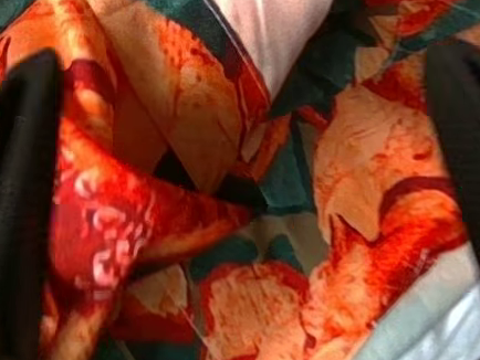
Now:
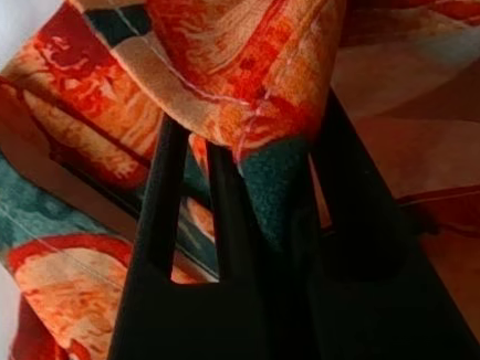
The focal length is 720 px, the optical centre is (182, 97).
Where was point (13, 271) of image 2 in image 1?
out of view
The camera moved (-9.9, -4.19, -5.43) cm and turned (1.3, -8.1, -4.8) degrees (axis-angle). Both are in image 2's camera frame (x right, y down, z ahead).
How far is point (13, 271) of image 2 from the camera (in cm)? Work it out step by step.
Match in image 1: out of view, so can't triangulate
Depth ≈ 21.1 cm
